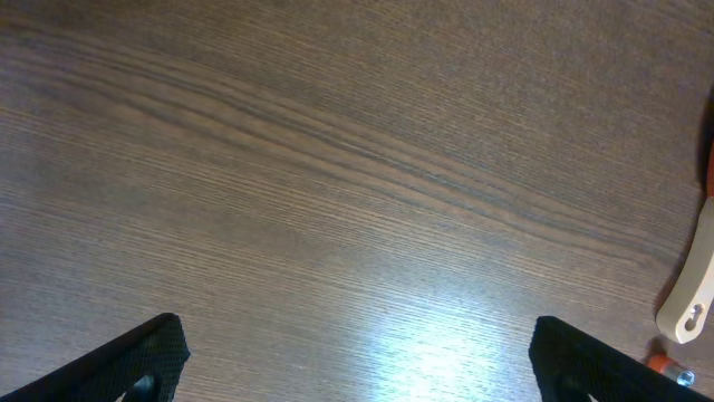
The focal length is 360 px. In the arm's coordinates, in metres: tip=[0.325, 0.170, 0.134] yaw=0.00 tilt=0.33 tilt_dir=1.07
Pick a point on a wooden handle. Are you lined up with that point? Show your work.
Wooden handle: pixel (685, 307)
Going straight down, the gripper lands at: (319, 222)
Gap right in the picture ≈ 0.277 m
Gap up in the picture ≈ -0.071 m
Picture right, in the arm's axes = (cos(yaw), sin(yaw)) = (cos(0.00), sin(0.00)) = (1.000, 0.000)
Picture up, in the arm's axes = (-sin(yaw), cos(yaw)) = (0.000, 1.000)
Move = gap right × picture right + gap up × picture up = 0.277 × (1.000, 0.000) + (-0.071) × (0.000, 1.000) = (0.277, -0.071) m
New position = tip + move = (0.325, 0.170) + (0.277, -0.071) = (0.602, 0.099) m
Distance to move = √(0.277² + (-0.071)²) = 0.286 m
Lined up (within 0.02 m)? 0.286 ≥ 0.02, so no
